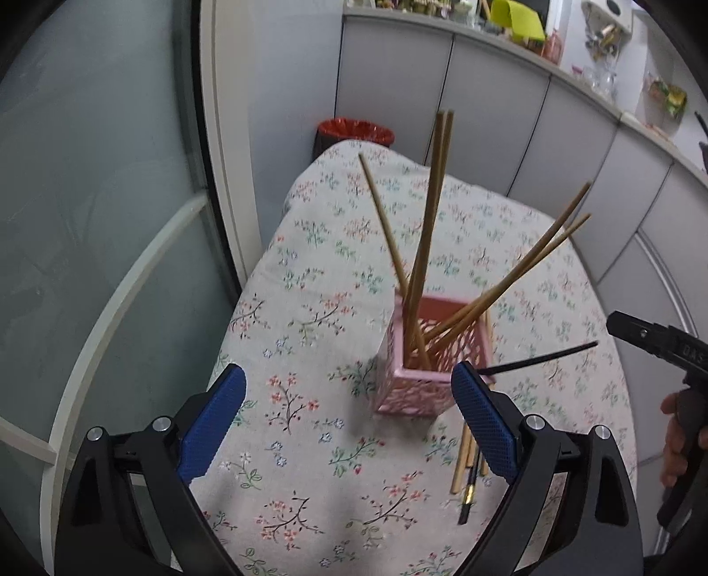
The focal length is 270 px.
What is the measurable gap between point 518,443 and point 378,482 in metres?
0.184

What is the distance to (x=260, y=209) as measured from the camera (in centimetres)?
59.6

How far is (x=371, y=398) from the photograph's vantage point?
0.251m

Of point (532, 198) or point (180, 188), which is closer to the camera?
point (180, 188)

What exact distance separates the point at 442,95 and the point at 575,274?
781 millimetres

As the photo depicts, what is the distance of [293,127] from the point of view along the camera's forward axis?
24.52 inches

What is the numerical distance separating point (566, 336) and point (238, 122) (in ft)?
1.686

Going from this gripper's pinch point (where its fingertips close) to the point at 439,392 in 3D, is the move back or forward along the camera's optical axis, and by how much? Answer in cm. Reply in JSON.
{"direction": "forward", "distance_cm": 5.7}

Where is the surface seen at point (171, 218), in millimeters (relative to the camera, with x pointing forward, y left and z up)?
(194, 154, 64)

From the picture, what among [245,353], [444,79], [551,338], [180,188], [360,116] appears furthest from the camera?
[360,116]

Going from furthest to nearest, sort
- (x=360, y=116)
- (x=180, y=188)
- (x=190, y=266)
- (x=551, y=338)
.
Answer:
(x=360, y=116)
(x=551, y=338)
(x=190, y=266)
(x=180, y=188)

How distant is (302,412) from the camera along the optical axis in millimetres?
233

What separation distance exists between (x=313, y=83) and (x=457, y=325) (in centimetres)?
79.0

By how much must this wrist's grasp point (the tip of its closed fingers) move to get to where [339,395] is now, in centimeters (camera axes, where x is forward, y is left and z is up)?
(11.8, 1.0, -6.3)

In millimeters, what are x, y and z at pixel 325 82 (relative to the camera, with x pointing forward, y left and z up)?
(712, 80, 703)

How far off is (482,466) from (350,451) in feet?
0.441

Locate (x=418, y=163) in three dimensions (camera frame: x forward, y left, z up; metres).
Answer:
(1.006, -0.283, 0.531)

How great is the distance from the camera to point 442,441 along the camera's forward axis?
0.737ft

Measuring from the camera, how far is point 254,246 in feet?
1.145

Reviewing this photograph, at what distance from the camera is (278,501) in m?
0.175

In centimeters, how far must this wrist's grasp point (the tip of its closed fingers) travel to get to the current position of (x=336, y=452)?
13.4

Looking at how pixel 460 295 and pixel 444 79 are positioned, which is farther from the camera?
pixel 444 79

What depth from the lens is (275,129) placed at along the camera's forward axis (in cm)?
53.4

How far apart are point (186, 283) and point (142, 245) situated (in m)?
0.076

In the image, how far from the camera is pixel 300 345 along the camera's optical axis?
279 millimetres

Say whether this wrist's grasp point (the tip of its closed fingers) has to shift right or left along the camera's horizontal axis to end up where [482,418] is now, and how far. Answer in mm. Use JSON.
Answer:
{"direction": "right", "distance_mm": 47}
